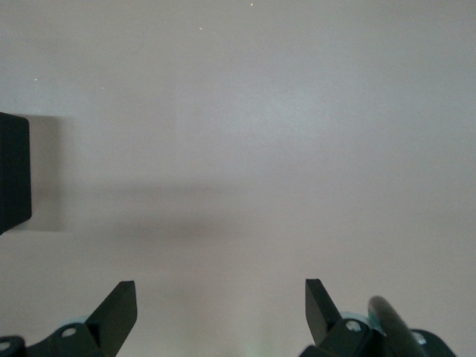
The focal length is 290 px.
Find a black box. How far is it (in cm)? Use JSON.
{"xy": [15, 175], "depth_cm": 56.3}
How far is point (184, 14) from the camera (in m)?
0.588
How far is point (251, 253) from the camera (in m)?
0.657
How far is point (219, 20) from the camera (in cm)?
59.1
